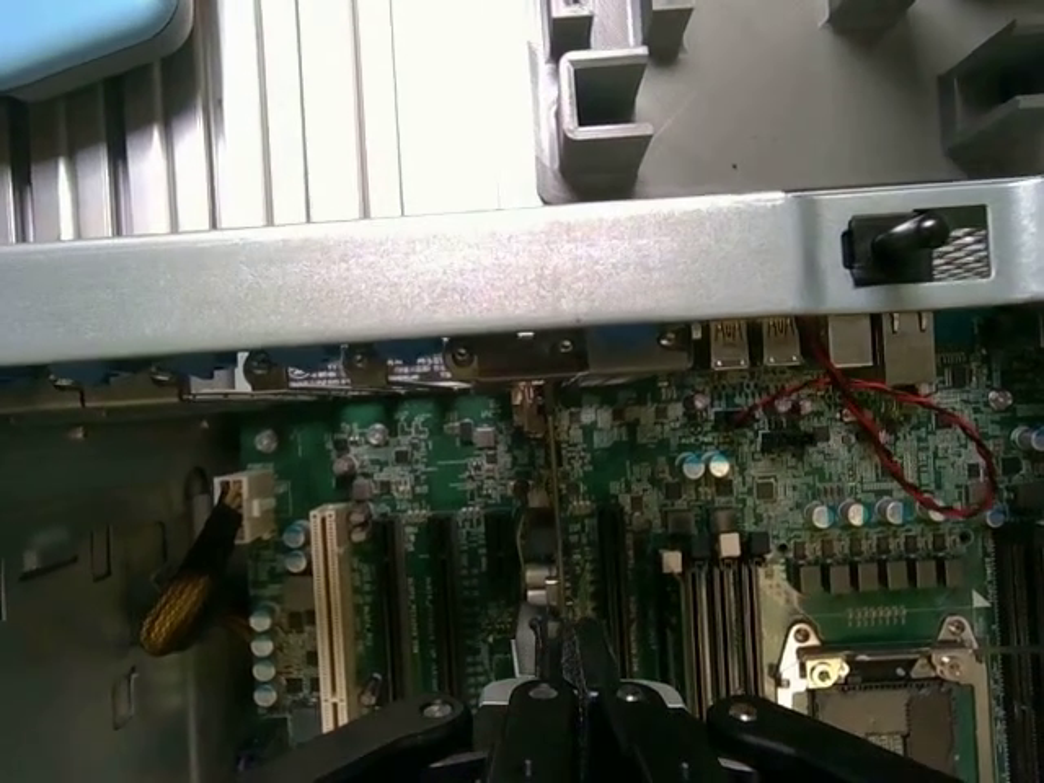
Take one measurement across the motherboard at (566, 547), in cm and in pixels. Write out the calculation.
Actual size ~ 28.0 cm
Endpoints: (248, 547), (1020, 547)
Apparent size = 1020 - 248 = 772 px
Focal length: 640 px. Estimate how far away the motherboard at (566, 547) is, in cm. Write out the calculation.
Depth = focal length * actual size / apparent size = 640 * 28.0 / 772 = 23.2 cm
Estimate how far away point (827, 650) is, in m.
0.23
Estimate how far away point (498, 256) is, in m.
0.09
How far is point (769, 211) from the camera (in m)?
0.09
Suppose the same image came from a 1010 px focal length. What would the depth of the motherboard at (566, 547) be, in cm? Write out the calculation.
Depth = focal length * actual size / apparent size = 1010 * 28.0 / 772 = 36.6 cm
